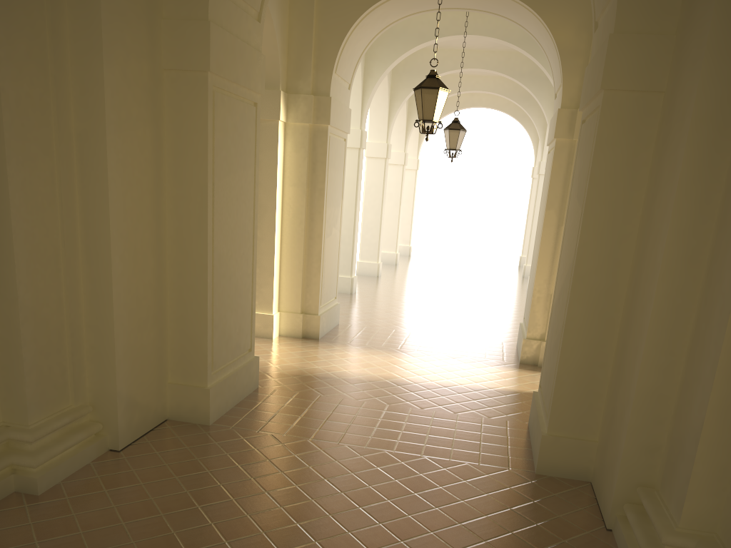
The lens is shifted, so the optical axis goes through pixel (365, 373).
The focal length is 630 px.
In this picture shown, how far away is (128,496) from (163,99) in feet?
12.4

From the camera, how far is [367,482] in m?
5.82

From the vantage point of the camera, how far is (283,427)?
6974 millimetres

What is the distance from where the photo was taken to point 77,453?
221 inches

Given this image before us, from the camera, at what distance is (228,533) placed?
189 inches

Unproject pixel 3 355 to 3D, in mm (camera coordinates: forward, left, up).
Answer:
(5129, 2972, 148)

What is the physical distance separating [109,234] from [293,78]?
5.81 metres

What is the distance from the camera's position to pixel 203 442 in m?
6.44

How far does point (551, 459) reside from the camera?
244 inches

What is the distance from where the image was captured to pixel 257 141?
7323mm

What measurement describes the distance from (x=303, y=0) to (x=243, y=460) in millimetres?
7530

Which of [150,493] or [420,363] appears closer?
[150,493]

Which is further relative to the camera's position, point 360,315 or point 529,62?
point 529,62

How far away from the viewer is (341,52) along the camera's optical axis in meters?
10.0

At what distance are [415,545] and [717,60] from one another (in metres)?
4.05

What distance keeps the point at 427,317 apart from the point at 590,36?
20.7 ft

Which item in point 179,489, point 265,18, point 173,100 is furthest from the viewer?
point 265,18

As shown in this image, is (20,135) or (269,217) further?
(269,217)

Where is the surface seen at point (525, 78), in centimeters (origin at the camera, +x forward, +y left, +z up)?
(1753, -449, 829)

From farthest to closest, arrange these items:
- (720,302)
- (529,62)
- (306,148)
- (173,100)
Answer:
(529,62), (306,148), (173,100), (720,302)

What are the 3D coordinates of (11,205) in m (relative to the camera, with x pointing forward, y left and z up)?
(4.77, 2.70, 1.28)

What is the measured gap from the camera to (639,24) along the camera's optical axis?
5.14 metres

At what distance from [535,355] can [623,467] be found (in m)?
5.47
